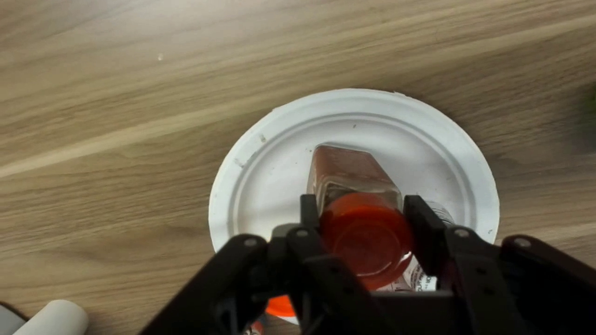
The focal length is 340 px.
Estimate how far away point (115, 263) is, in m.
0.314
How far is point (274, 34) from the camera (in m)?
0.227
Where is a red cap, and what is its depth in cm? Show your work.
Pixel: (365, 228)
Edge pixels: (335, 200), (403, 270)
Span in the image = sqrt((403 - 335)**2 + (270 - 200)**2) = 98 px
Real span ~ 4.3 cm
Depth = focal length * real span / span in the image = 340 * 4.3 / 98 = 14.9 cm
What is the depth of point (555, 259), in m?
0.108
